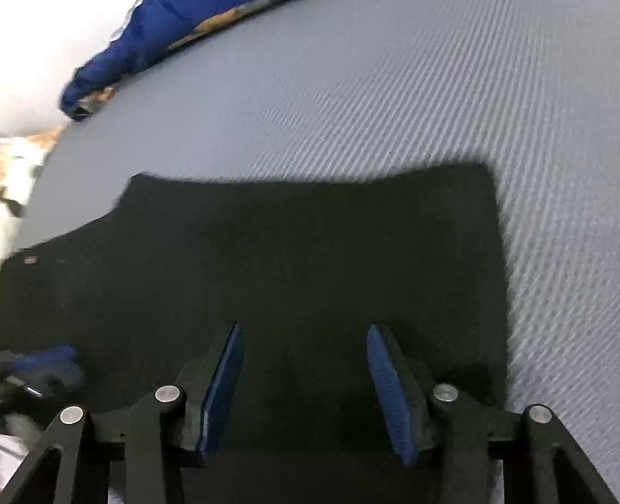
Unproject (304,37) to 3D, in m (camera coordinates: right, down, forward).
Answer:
(-0.005, -0.206, 0.276)

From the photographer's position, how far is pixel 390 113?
191 millimetres

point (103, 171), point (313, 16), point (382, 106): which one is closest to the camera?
point (382, 106)

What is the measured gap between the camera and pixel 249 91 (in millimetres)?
272

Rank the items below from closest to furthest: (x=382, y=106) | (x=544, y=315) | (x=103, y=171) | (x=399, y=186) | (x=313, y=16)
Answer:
1. (x=544, y=315)
2. (x=399, y=186)
3. (x=382, y=106)
4. (x=313, y=16)
5. (x=103, y=171)

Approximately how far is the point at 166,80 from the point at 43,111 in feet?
1.986

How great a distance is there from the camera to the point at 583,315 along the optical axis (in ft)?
0.342

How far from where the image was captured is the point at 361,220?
168 mm

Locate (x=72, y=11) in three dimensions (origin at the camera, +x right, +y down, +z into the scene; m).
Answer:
(-0.464, -0.469, 0.402)

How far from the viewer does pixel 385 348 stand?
0.102m

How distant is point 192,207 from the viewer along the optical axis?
0.224m

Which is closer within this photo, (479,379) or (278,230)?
(479,379)

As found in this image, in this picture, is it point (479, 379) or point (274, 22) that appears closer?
point (479, 379)

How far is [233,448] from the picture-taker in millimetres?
141

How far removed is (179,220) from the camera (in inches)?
8.75

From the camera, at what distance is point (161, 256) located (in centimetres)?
21.3

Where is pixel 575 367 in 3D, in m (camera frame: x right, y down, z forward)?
(0.107, 0.047, 0.098)

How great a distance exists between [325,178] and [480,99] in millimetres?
107

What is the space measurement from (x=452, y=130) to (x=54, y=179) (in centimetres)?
61.4

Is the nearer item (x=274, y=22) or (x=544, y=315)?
(x=544, y=315)

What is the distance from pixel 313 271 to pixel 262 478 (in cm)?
10.5

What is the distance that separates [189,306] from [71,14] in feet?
2.223

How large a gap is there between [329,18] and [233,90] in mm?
121
